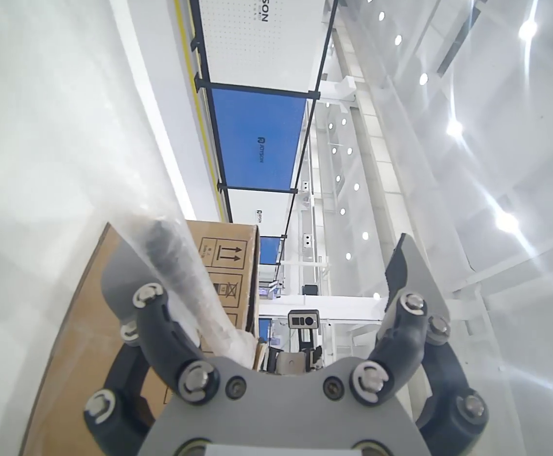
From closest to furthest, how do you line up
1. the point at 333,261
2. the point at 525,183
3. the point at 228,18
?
1. the point at 228,18
2. the point at 525,183
3. the point at 333,261

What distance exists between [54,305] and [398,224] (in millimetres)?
8101

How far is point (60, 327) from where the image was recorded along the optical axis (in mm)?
205

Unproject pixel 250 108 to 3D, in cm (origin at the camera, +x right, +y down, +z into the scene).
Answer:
(-27.0, -122.3, 234.6)

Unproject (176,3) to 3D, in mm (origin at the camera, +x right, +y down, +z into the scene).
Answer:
(-711, -1573, 1533)

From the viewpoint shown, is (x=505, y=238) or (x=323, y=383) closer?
(x=323, y=383)

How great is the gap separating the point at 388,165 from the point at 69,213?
29.015 ft

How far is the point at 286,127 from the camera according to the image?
251.3cm

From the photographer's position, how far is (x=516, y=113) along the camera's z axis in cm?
347.5

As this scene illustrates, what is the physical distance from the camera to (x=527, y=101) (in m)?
3.25

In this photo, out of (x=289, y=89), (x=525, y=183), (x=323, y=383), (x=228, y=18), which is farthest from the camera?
(x=525, y=183)

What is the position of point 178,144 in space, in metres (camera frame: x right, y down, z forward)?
(-0.804, -0.685, 1.898)

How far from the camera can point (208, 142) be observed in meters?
2.69

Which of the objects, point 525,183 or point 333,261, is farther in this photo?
point 333,261

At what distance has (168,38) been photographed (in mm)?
1504

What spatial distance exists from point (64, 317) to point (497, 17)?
6.57m

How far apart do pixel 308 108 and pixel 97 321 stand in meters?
2.60

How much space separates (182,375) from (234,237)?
8.31 inches

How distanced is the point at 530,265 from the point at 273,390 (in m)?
5.41

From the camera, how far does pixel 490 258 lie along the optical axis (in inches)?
169.73

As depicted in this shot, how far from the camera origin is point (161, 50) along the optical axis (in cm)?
143.9

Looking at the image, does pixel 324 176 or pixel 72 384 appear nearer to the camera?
pixel 72 384

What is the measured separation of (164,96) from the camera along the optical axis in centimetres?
157.1
